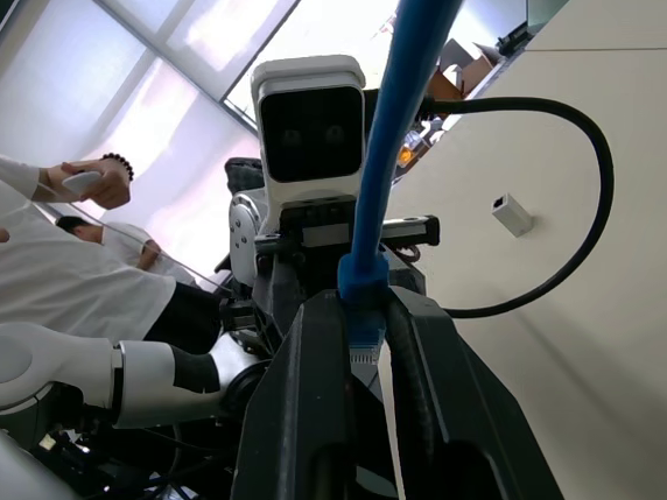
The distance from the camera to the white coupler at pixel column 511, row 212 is 15.5 inches.
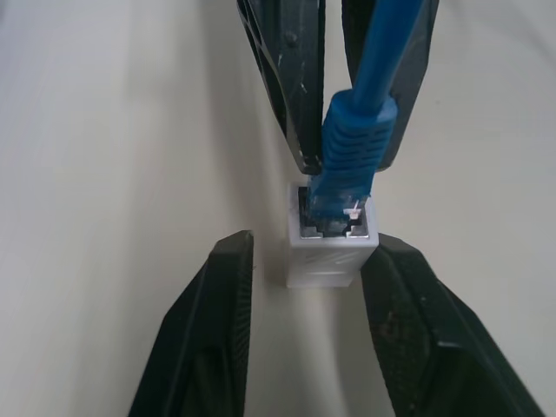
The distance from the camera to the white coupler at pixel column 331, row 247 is 3.5 inches.
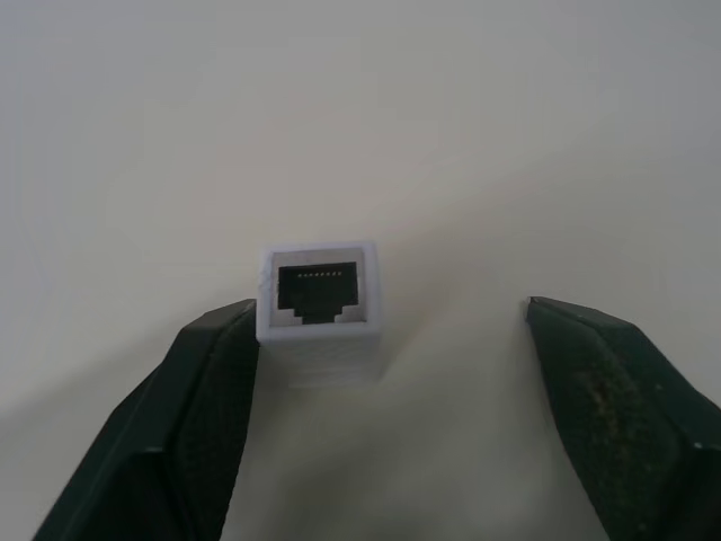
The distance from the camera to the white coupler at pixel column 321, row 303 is 3.3 inches.
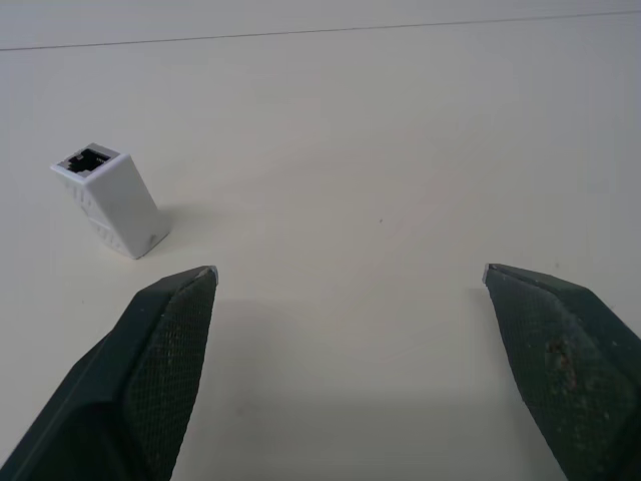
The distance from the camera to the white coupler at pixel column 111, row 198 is 4.9 inches.
